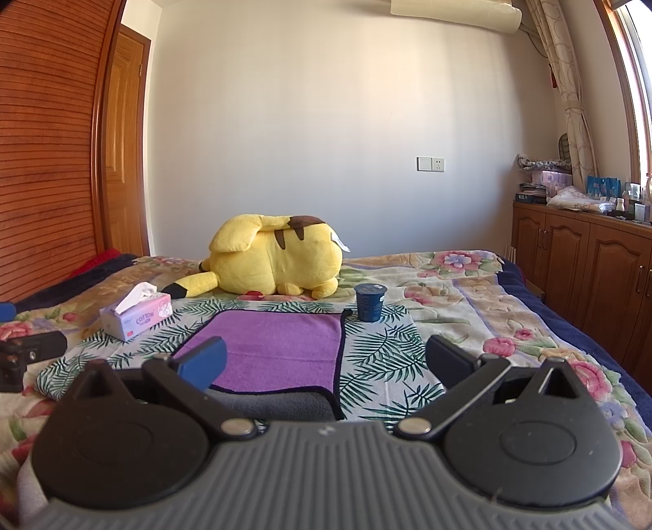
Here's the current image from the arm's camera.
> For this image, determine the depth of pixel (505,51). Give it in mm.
Its depth is about 1363 millimeters.
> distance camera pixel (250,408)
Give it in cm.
Looks like 33.2 centimeters.
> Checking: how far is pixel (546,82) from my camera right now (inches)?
Its depth is about 53.9 inches.
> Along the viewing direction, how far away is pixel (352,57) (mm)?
1506 millimeters.
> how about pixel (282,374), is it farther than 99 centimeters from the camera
no
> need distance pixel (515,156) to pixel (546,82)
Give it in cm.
It comes to 68.4 centimeters.
